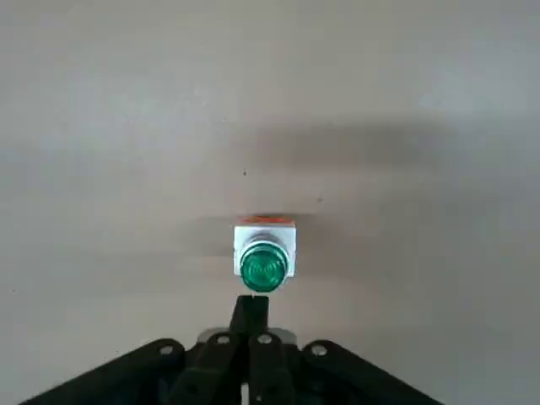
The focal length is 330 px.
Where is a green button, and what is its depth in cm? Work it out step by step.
Location: (264, 268)
Endpoints: (241, 266), (286, 270)
Span in pixels = √((286 - 241)² + (270 - 266)²) = 45 px
True span ≈ 2.6 cm
Distance from the camera = focal length × true span / span in pixels = 330 × 2.6 / 45 = 19.1 cm
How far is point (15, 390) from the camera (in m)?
0.27
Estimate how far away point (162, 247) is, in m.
0.25
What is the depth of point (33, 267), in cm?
25.0
